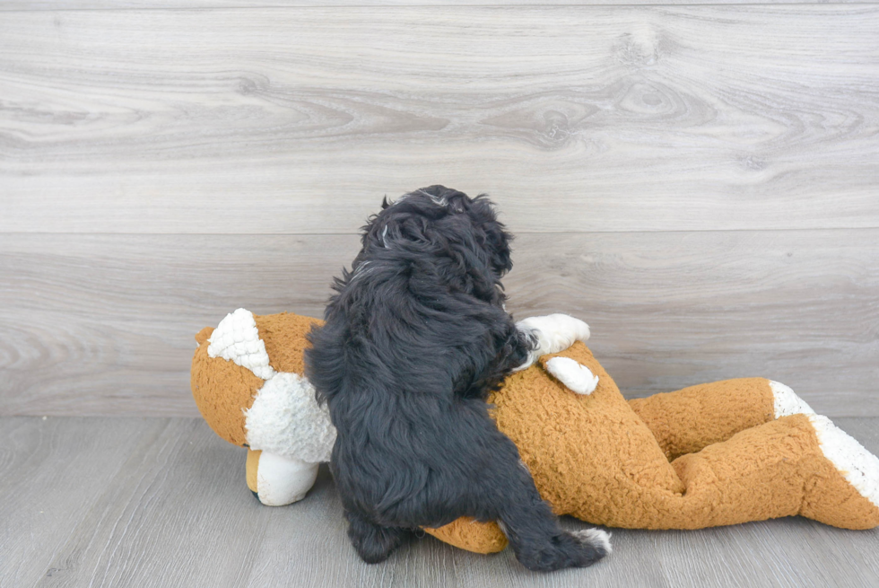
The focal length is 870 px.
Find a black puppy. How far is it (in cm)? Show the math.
Location: (434, 382)
Edge pixels: (404, 197), (456, 517)
Apparent span = sqrt((456 - 404)^2 + (517 - 197)^2) = 324 px
Actual span: about 27.0 cm
Depth = focal length * actual span / apparent span = 870 * 27.0 / 324 = 72.5 cm
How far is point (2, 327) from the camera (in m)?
1.041
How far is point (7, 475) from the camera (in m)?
0.947
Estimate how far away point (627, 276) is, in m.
0.977
